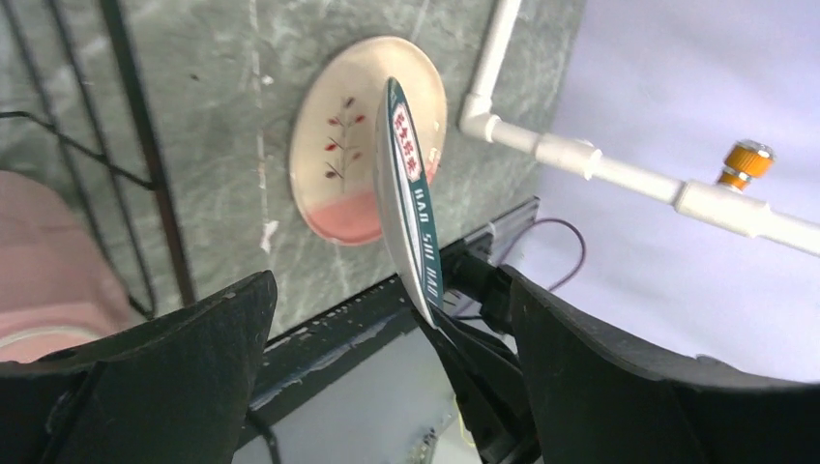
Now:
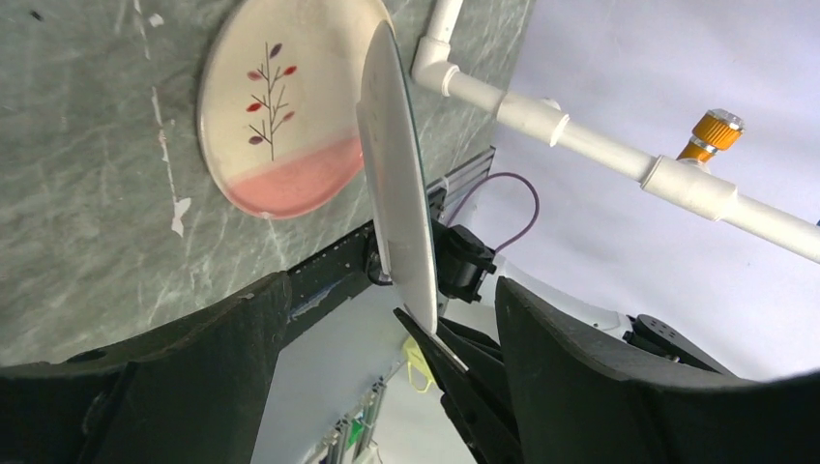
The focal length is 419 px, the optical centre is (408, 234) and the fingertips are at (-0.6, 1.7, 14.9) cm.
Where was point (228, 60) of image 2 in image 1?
[314, 109]
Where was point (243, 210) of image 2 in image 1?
[317, 234]
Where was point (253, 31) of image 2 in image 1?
[333, 88]
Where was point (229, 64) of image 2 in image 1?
[315, 112]
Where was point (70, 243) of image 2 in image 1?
[189, 249]
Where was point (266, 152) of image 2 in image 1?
[338, 185]
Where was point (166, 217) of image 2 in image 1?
[258, 235]
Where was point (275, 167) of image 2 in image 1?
[344, 199]
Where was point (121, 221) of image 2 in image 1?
[226, 235]
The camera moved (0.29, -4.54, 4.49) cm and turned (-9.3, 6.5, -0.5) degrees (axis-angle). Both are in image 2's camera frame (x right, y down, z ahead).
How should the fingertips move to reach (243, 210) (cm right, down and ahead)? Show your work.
Same point in image 1: (317, 234)
Lens distortion: small
Corrected for the turn = (317, 234) rotated by (9.3, -6.5, 0.5) degrees = (264, 163)
Shift in y = 163 - 210 = -47 px
Pixels from centre = 163 - 234 = -71 px
Depth = (focal length * move down - pixels from centre * move ahead) / shift = (419 * (-4.54) - (-71) * 4.49) / (-47) = (-1902.26 - (-318.79)) / (-47) = -1583.47 / (-47) = 33.7 cm
Right of the camera ≈ -13.4 cm
Down from the camera ≈ -2.0 cm
From the fingertips = (right, down, depth) - fingertips = (-13.4, -2.0, 33.7) - (-0.6, 1.7, 14.9) = (-12.8, -3.7, 18.8) cm
Between the fingers? no
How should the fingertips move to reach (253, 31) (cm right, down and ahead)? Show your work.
Same point in image 1: (333, 88)
Lens distortion: small
Corrected for the turn = (333, 88) rotated by (9.3, -6.5, 0.5) degrees = (277, 0)
Shift in y = 0 - 31 = -31 px
Pixels from centre = 0 - 234 = -234 px
Depth = (focal length * move down - pixels from centre * move ahead) / shift = (419 * (-4.54) - (-234) * 4.49) / (-31) = (-1902.26 - (-1050.66)) / (-31) = -851.6 / (-31) = 27.5 cm
Right of the camera ≈ -10.3 cm
Down from the camera ≈ -13.4 cm
From the fingertips = (right, down, depth) - fingertips = (-10.3, -13.4, 27.5) - (-0.6, 1.7, 14.9) = (-9.7, -15.1, 12.6) cm
Between the fingers? no
